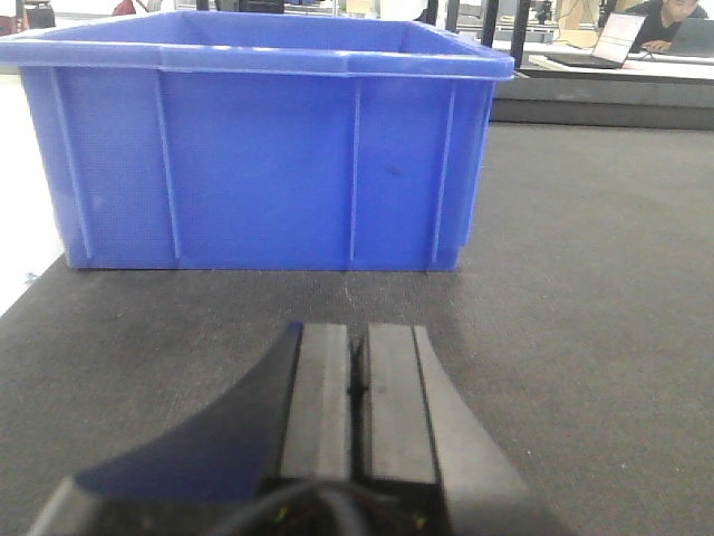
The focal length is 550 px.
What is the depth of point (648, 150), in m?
0.862
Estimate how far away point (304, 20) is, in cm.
75.0
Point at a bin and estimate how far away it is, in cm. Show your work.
Location: (268, 156)
Opposite edges: (37, 138), (485, 141)
Apparent size = sqrt((485 - 37)^2 + (141 - 138)^2) = 448 px
Physical size: about 31.5 cm
Distance = focal length * physical size / apparent size = 550 * 31.5 / 448 = 38.7 cm
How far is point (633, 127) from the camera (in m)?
0.997
